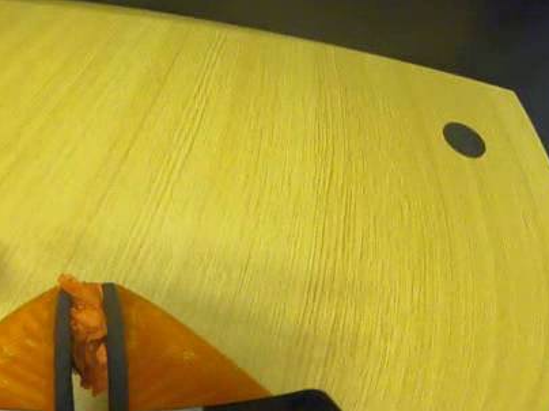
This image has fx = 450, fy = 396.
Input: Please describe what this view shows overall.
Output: A pale, yellowish surface with a wood grain fills most of the view, with a dark round spot near its right corner and a dark area beyond its edge. At the bottom left, orange gripper fingers with dark grey strips have something crumpled and orange between them.
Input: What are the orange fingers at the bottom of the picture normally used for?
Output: Gripping and holding things
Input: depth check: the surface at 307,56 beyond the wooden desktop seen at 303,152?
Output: Yep.
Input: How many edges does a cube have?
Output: Twelve
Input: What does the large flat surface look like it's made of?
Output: It looks like wood, or a board with a wood-grain finish.
